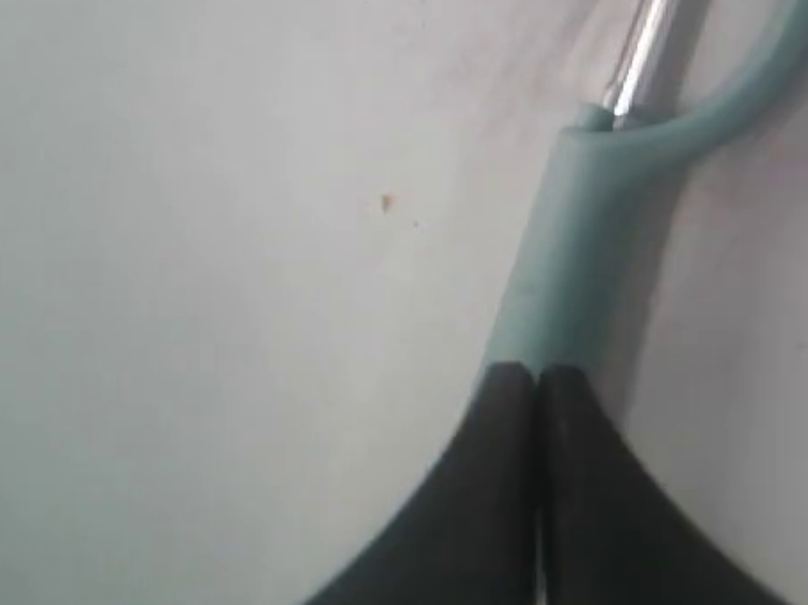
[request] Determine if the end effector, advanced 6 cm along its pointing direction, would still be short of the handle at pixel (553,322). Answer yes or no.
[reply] No
